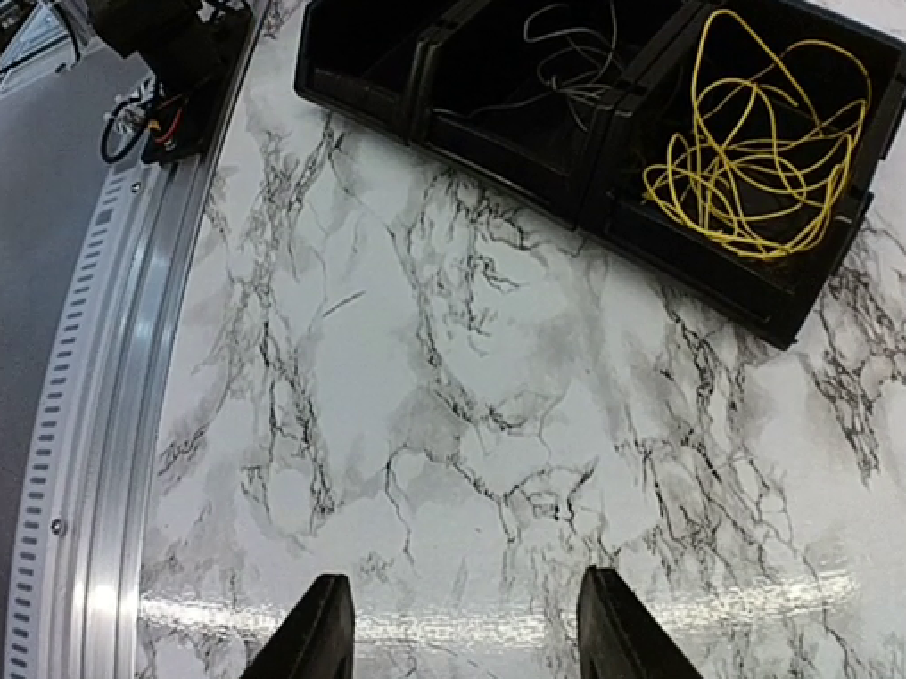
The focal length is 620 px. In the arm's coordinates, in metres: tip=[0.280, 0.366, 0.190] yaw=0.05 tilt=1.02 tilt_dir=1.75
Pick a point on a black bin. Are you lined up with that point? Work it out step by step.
Black bin: at (767, 294)
Spot straight below the gripper: (548, 616)
Error right in the picture ≈ 0.109 m
Error up in the picture ≈ 0.122 m
Picture right, in the arm's axes = (cos(yaw), sin(yaw)) = (cos(0.05), sin(0.05)) = (0.999, 0.050)
Picture up, in the arm's axes = (-sin(yaw), cos(yaw)) = (-0.050, 0.999)
Move = error right × picture right + error up × picture up = 0.109 × (0.999, 0.050) + 0.122 × (-0.050, 0.999) = (0.103, 0.127) m
New position = tip + move = (0.280, 0.366) + (0.103, 0.127) = (0.383, 0.493) m
Distance to move = √(0.103² + 0.127²) = 0.164 m
Lined up (within 0.02 m)? 0.164 ≥ 0.02, so no
